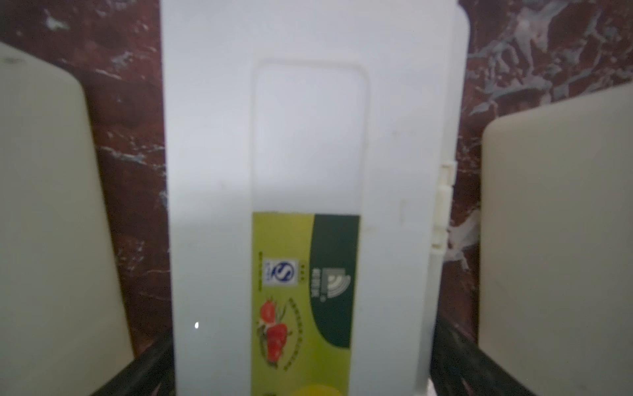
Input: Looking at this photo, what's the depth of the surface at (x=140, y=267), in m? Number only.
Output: 0.094
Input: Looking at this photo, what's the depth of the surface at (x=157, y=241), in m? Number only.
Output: 0.093
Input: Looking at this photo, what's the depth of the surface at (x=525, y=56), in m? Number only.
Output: 0.093
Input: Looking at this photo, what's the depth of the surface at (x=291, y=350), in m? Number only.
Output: 0.062
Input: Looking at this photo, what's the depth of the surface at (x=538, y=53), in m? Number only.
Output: 0.093
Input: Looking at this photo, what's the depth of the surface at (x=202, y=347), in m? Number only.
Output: 0.061
